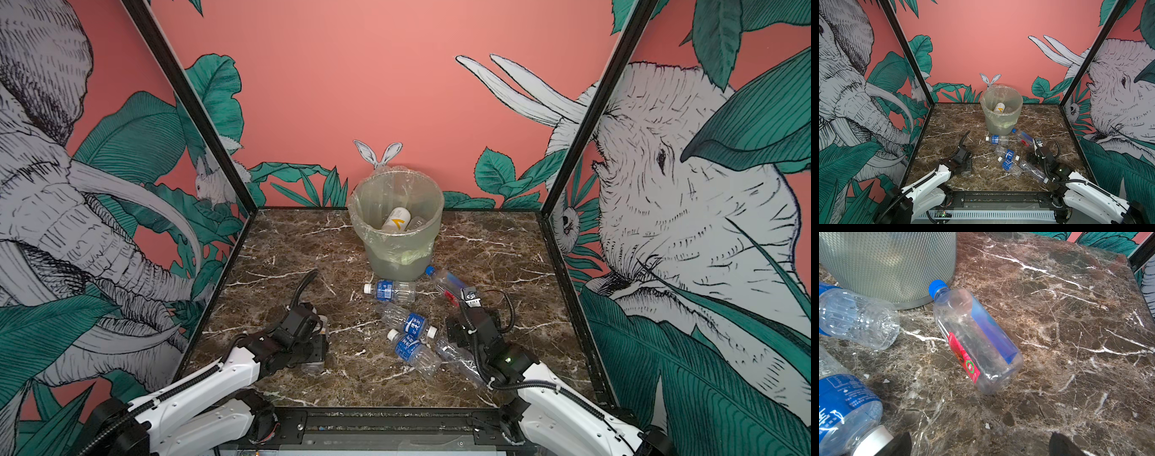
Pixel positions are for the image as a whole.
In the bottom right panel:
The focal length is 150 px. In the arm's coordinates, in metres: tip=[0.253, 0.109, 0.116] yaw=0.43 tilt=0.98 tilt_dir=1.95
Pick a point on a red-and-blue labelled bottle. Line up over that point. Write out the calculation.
Red-and-blue labelled bottle: at (975, 337)
Going straight down, the gripper lands at: (971, 444)
Error right in the picture ≈ 0.001 m
Error up in the picture ≈ 0.104 m
Picture right, in the arm's axes = (cos(yaw), sin(yaw)) = (cos(0.43), sin(0.43)) = (0.909, 0.417)
Picture up, in the arm's axes = (-sin(yaw), cos(yaw)) = (-0.417, 0.909)
Move = error right × picture right + error up × picture up = 0.001 × (0.909, 0.417) + 0.104 × (-0.417, 0.909) = (-0.042, 0.095) m
New position = tip + move = (0.253, 0.109) + (-0.042, 0.095) = (0.211, 0.204) m
Distance to move = √((-0.042)² + 0.095²) = 0.104 m
Lined up before the move (within 0.02 m)? 0.104 ≥ 0.02, so no
